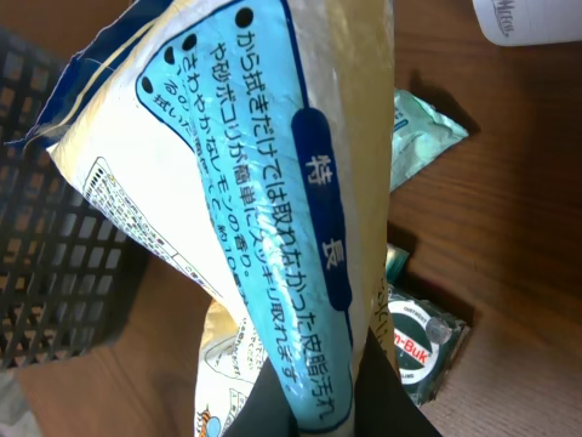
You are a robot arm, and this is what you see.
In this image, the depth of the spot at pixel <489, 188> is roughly 27.3cm.
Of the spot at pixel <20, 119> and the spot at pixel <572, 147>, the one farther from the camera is the spot at pixel <20, 119>.
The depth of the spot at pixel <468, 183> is 28.3cm.
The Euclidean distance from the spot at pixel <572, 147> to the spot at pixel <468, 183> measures 6.9cm.
